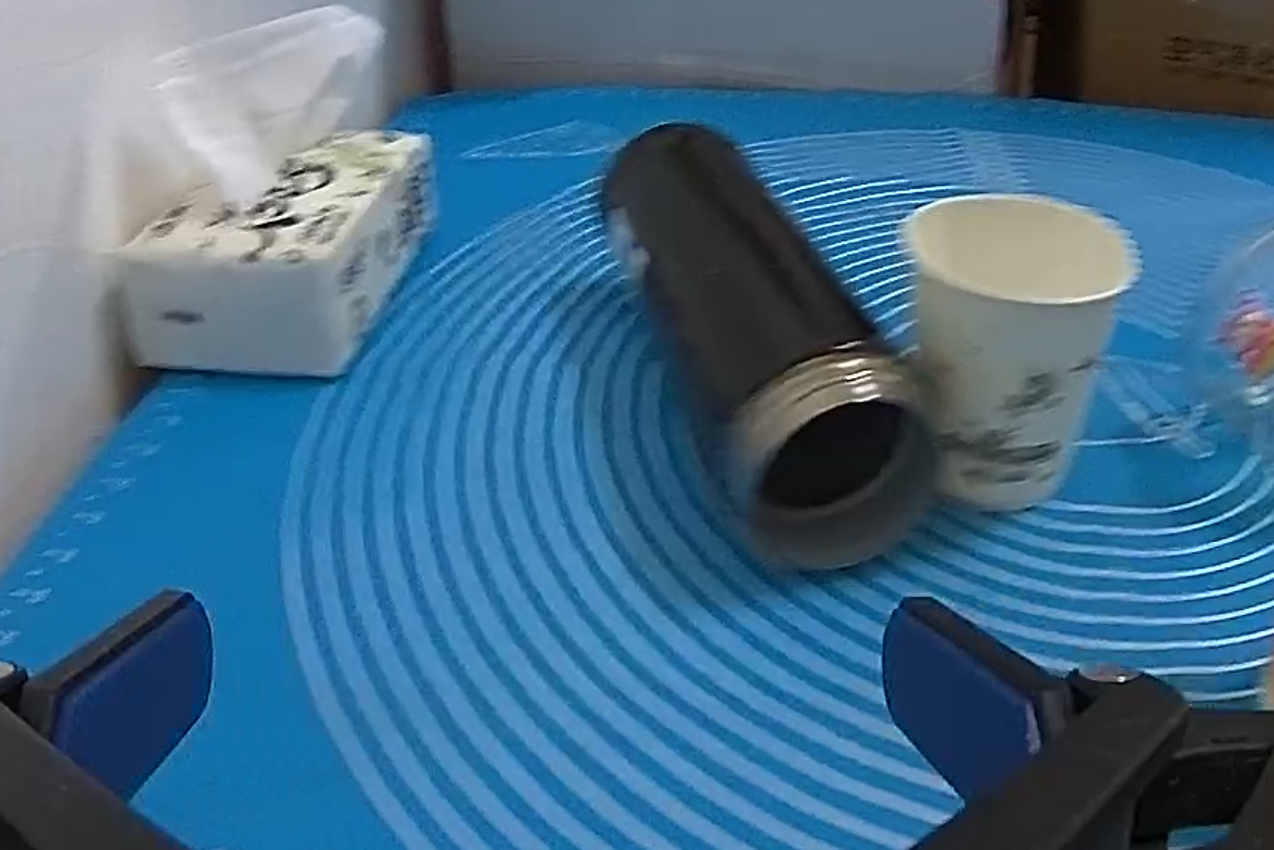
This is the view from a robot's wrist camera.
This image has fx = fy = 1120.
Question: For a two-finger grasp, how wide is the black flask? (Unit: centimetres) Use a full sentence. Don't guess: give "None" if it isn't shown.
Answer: From the image, the width of the black flask is estimated at 5.5 centimeters.

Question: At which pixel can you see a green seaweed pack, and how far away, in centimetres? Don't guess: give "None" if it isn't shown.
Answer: None

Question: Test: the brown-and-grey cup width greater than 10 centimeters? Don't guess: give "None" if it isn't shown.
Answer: None

